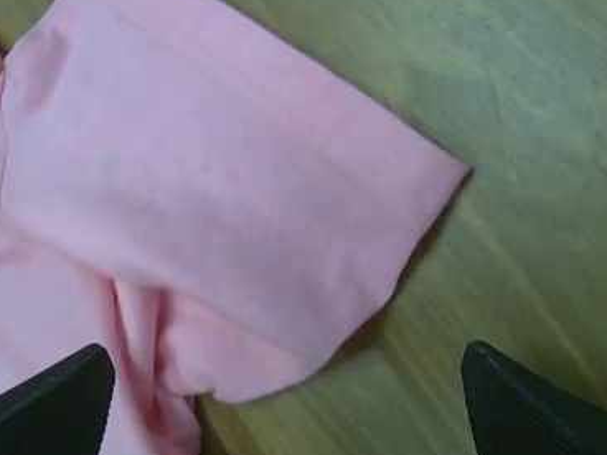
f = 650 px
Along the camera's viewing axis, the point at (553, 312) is 16.4 centimeters out.
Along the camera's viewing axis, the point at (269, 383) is 20.2 centimeters out.
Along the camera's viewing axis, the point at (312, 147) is 19.7 centimeters out.
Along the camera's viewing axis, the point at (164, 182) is 22.3 centimeters out.
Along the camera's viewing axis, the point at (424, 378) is 18.2 centimeters out.
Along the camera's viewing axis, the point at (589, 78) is 16.0 centimeters out.
